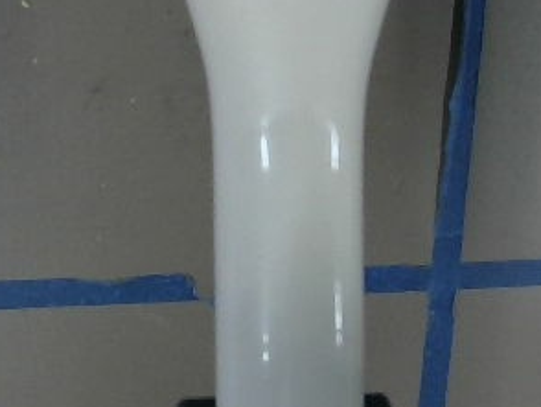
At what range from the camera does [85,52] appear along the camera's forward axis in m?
0.24

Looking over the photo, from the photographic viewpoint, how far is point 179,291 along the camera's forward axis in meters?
0.28

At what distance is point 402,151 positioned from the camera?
0.27 meters

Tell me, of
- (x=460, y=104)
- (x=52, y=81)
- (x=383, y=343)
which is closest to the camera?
(x=52, y=81)

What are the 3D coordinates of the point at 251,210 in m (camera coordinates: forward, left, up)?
(0.132, 0.003, -0.001)

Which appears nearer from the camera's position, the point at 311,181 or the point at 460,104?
the point at 311,181

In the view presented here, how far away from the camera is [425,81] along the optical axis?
265mm

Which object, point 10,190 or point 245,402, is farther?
point 10,190

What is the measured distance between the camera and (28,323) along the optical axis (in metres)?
0.27

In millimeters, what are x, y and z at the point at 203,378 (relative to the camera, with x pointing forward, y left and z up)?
(291, 23, -59)

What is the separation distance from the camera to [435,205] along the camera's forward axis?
28.1 cm

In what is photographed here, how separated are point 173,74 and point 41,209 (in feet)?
0.19

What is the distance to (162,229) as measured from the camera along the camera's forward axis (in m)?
0.27

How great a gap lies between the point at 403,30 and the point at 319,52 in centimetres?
13.6

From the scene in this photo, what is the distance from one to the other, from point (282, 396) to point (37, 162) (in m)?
0.15

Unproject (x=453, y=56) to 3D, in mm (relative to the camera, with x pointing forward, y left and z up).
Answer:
(263, -56, 45)

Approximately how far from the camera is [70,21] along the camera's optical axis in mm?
241

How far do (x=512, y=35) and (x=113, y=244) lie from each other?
5.49 inches

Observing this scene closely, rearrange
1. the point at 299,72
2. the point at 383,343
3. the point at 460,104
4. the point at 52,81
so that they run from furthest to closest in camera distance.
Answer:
the point at 383,343 > the point at 460,104 > the point at 52,81 > the point at 299,72

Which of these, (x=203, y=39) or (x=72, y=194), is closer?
(x=203, y=39)

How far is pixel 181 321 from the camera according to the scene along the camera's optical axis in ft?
0.93

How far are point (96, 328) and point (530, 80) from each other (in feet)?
0.52

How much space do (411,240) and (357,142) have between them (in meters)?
0.15
